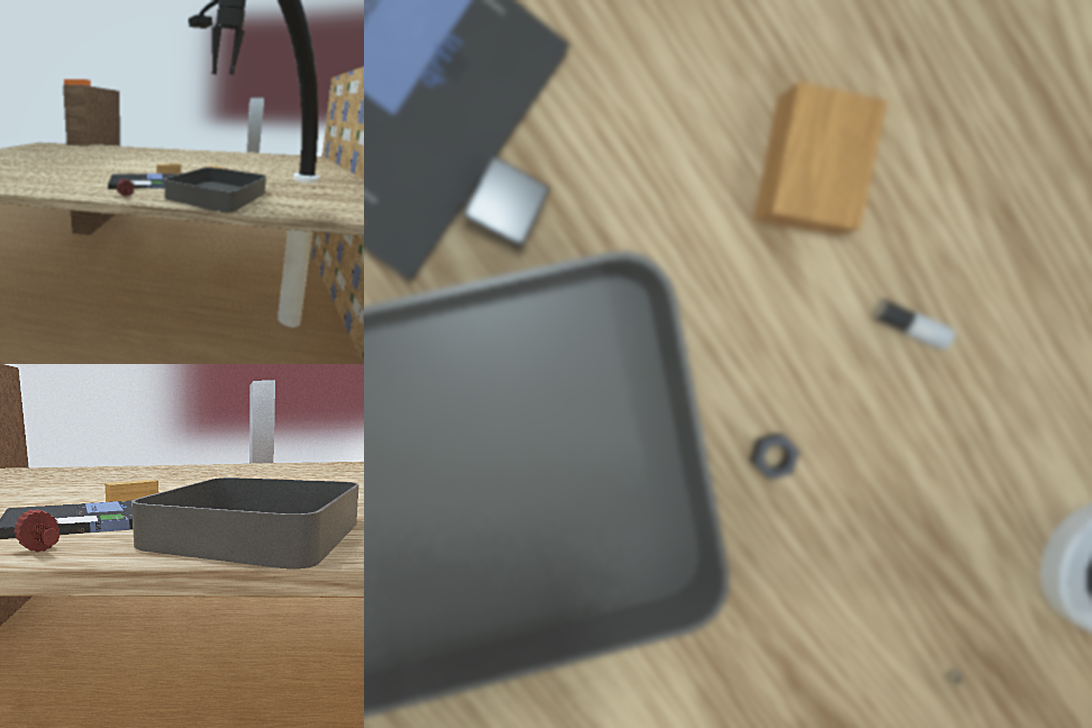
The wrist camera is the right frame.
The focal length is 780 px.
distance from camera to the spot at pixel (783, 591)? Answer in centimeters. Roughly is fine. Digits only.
52
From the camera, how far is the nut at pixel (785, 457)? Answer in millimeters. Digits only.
510
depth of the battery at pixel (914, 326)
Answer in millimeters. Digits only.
523
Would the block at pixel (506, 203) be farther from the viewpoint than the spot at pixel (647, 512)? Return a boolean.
False
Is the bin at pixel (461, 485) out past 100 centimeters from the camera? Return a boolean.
False
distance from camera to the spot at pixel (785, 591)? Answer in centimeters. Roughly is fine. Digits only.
52
